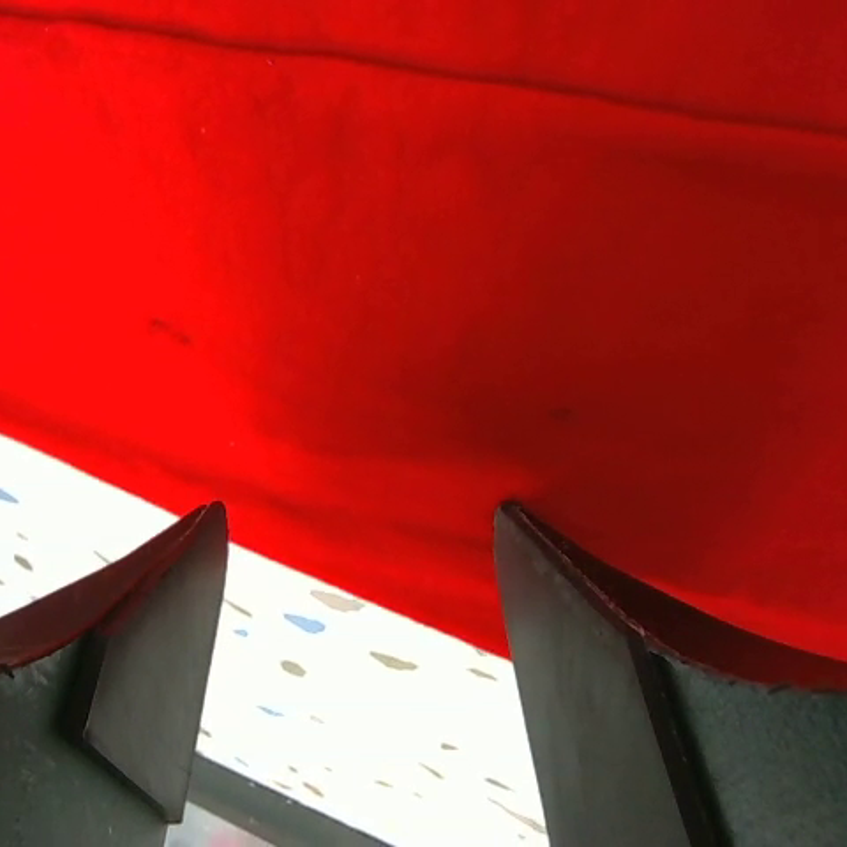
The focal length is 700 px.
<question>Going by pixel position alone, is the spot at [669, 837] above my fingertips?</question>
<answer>no</answer>
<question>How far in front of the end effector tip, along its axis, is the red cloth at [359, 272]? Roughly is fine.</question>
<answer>2 cm</answer>
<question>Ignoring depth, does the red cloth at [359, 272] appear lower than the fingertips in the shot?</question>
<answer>no</answer>
